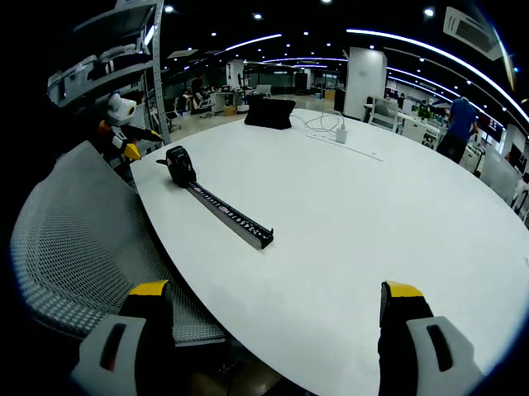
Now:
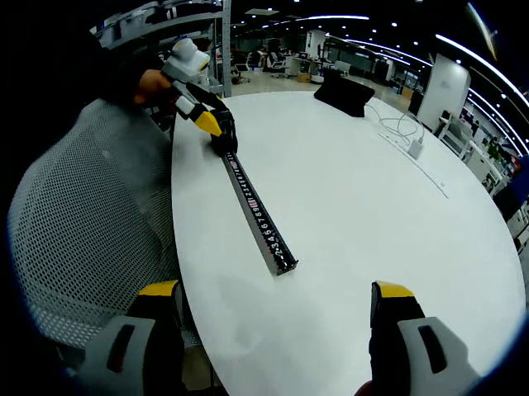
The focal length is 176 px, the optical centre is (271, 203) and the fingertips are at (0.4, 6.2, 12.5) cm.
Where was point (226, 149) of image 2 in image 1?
[188, 180]
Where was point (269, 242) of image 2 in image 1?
[246, 228]
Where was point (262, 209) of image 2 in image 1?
[232, 210]
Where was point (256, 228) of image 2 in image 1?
[233, 224]
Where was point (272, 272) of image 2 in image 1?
[257, 249]
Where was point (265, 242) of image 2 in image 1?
[243, 228]
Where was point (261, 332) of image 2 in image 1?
[262, 301]
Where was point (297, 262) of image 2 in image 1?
[273, 232]
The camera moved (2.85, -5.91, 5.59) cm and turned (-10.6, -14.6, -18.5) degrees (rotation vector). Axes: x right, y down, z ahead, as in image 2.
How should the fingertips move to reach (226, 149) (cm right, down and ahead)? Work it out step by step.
Same point in image 1: (188, 180)
Lens distortion: too large to triangulate
Depth by eye ≈ 31.7 cm
Right of the camera ≈ -8.4 cm
Down from the camera ≈ -10.2 cm
From the fingertips = (right, down, depth) - fingertips = (-8.4, -10.2, 31.7) - (0.4, 6.2, 12.5) = (-8.8, -16.4, 19.2) cm
Would closing now pinch that exact spot? no
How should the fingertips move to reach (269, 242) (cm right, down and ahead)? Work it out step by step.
Same point in image 1: (246, 228)
Lens distortion: small
Corrected for the turn = (246, 228) rotated by (10.6, 14.6, 18.5) degrees = (289, 194)
Parallax in y = 194 - 242 = -48 px
Pixels from centre = 194 - 203 = -9 px
Depth = (focal length · move down - pixels from centre · move ahead) / parallax = (176 · (-5.91) - (-9) · 5.59) / (-48) = (-1040.16 - (-50.31)) / (-48) = -989.85 / (-48) = 20.6 cm
Right of the camera = (x - centre x) · depth / focal length = (269 - 271) · 20.6 / 176 = -0.2 cm
Down from the camera = (y - centre y) · depth / focal length = (242 - 203) · 20.6 / 176 = 4.6 cm
From the fingertips = (right, down, depth) - fingertips = (-0.2, 4.6, 20.6) - (0.4, 6.2, 12.5) = (-0.6, -1.6, 8.1) cm
Would closing now pinch that exact spot? no
